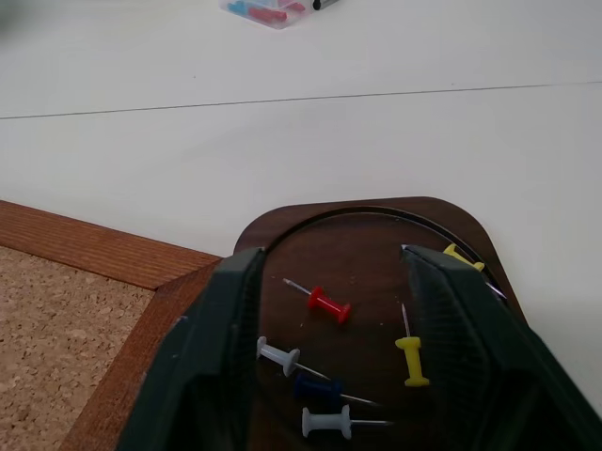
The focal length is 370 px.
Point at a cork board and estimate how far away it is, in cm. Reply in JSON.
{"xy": [68, 318], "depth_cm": 12.0}
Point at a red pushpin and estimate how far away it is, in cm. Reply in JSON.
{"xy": [318, 300], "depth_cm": 12.4}
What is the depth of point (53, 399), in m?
0.105
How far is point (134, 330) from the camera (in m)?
0.114
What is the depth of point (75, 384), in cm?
10.7
